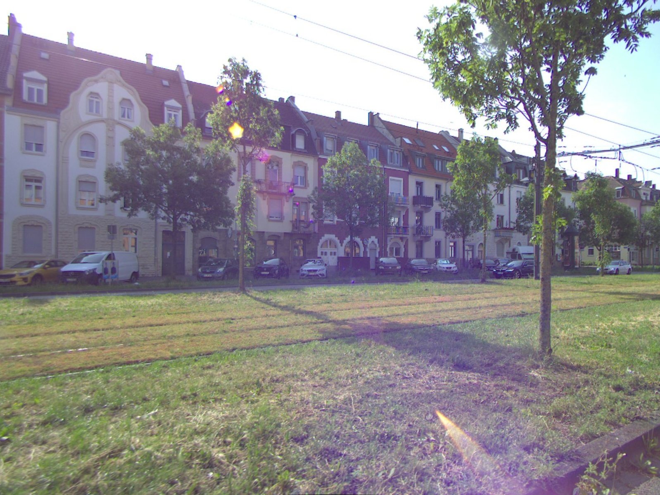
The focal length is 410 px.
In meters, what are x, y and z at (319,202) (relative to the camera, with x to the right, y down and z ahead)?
(-0.88, -3.54, 33.46)

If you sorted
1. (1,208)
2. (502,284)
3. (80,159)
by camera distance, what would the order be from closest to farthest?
1. (502,284)
2. (1,208)
3. (80,159)

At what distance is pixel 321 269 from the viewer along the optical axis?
2660 centimetres

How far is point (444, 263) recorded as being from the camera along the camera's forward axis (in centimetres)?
3376

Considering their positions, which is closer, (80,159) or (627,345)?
(627,345)

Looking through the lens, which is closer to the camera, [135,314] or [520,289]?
[135,314]

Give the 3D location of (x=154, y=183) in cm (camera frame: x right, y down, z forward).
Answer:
(-942, -327, 2189)

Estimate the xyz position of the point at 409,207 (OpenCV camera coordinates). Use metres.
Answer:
(9.21, -4.42, 46.76)

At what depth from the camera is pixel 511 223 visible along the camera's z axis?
157 feet

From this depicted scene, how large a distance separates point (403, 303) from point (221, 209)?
1813 cm

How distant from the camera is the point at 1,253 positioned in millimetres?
26964

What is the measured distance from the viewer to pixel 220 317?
9135 mm

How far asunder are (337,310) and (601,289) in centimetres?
1268

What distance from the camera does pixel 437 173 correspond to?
48.6 m

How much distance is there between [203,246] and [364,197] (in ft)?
52.9

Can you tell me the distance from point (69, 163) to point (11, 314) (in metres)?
24.1

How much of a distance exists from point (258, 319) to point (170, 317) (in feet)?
6.22

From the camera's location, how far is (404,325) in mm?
8349

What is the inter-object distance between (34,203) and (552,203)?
32541 millimetres

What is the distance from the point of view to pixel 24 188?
2790cm

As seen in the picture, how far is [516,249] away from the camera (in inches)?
1688

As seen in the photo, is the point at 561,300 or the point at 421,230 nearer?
the point at 561,300

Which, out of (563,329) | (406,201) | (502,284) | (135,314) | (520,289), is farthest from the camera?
(406,201)
